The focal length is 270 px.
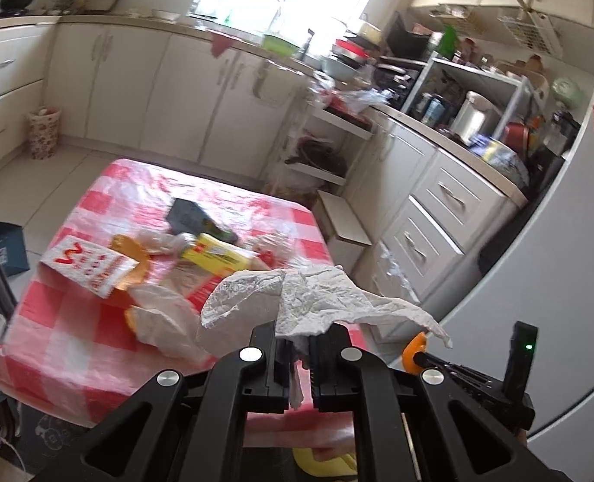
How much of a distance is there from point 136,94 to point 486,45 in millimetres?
2112

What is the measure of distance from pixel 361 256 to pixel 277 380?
1098mm

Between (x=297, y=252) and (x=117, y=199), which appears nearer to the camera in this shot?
(x=117, y=199)

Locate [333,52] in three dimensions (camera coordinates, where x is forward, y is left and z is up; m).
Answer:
(1.359, -0.233, 1.188)

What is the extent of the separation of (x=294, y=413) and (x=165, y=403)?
0.842ft

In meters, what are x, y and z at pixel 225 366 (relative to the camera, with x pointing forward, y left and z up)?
(0.071, 0.021, -0.038)

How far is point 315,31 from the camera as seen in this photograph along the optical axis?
4.505 ft

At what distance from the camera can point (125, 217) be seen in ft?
1.230

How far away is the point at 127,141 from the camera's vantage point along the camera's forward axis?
115.9 centimetres

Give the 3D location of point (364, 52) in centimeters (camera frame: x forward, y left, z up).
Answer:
(131.0, -42.1, 117.0)

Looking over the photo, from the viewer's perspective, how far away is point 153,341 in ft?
0.744

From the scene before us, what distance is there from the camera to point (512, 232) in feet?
1.977

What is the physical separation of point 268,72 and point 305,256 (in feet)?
3.071

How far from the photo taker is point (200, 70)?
1.034 metres

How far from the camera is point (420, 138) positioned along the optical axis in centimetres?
92.3

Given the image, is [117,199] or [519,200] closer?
[117,199]

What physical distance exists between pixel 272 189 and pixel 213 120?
0.478 metres

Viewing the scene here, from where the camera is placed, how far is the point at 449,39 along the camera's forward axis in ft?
3.295

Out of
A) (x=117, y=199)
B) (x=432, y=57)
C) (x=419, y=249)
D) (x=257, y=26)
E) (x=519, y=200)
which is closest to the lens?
(x=117, y=199)

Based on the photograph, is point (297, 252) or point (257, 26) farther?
point (257, 26)

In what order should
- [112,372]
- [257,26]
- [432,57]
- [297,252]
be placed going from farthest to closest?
1. [257,26]
2. [432,57]
3. [297,252]
4. [112,372]

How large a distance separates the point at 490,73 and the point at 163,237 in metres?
1.320

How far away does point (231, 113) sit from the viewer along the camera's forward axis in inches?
47.60
